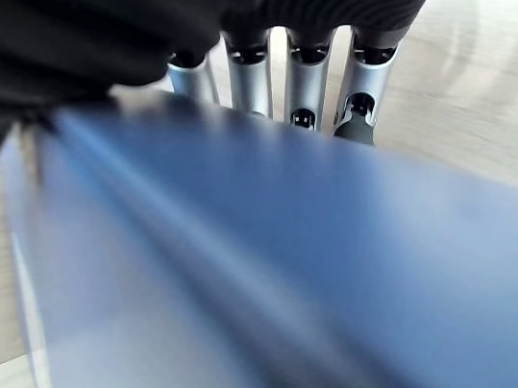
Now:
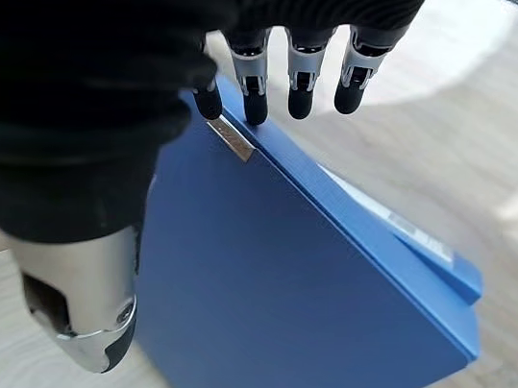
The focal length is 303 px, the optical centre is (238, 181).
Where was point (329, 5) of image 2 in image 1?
on the gripper
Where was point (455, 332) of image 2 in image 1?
out of view
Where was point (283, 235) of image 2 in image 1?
out of view
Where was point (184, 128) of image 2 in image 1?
on the gripper
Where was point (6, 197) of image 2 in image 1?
on the gripper
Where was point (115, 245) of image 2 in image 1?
on the gripper
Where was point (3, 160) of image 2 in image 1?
on the gripper
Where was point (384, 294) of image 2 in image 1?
out of view
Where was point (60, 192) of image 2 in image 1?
on the gripper
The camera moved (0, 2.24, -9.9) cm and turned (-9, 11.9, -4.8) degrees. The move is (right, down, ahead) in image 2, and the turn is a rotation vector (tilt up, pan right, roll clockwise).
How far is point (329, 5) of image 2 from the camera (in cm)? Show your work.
Same point in image 1: it moves with the camera, so can't triangulate
Depth by eye ≈ 7.8 cm
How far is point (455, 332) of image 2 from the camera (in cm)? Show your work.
Same point in image 1: out of view, so can't triangulate
Depth by eye ≈ 12.3 cm
